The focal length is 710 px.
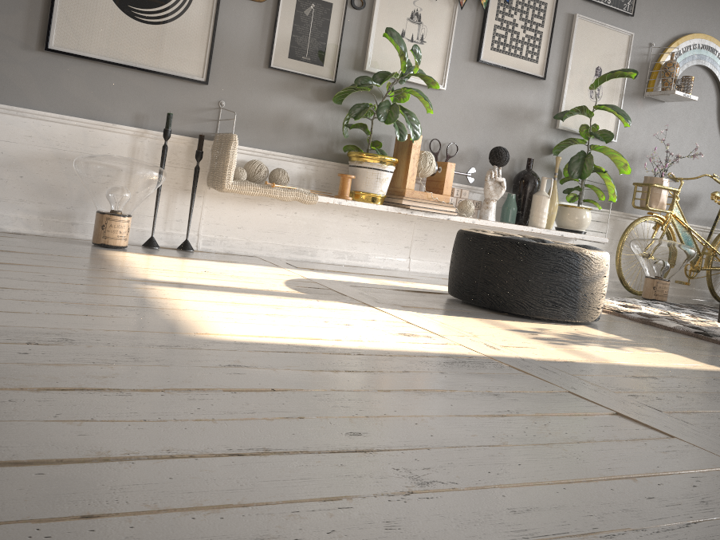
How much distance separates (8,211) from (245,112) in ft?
4.28

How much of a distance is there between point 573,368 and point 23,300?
1.61 m

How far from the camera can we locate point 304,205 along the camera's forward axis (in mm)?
4091

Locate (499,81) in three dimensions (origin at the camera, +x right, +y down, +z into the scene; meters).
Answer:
(0.92, -1.24, 4.61)

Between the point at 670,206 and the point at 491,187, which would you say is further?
the point at 670,206

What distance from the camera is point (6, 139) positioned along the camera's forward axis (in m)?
3.30

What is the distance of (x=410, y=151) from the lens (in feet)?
13.4

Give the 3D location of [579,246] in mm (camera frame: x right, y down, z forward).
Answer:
(1005, -112, 3255)

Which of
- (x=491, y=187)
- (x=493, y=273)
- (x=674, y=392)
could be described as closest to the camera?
(x=674, y=392)

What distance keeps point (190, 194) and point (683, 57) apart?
393 centimetres

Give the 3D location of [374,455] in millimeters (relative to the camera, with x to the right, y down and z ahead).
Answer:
(23, 306, 1199)

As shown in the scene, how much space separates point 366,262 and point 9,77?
2.19 m

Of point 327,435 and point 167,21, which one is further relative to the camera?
point 167,21

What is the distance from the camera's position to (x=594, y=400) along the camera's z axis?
1808mm

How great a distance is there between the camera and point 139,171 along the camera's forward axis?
317 centimetres

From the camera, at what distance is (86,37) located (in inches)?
133

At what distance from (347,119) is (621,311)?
72.0 inches

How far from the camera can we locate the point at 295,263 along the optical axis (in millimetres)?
3853

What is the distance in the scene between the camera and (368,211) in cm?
430

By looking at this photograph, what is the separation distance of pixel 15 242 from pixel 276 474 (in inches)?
95.6

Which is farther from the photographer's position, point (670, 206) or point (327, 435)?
point (670, 206)

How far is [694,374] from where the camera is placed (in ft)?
7.90

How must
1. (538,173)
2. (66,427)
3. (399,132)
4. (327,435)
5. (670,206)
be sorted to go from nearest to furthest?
(66,427), (327,435), (399,132), (538,173), (670,206)
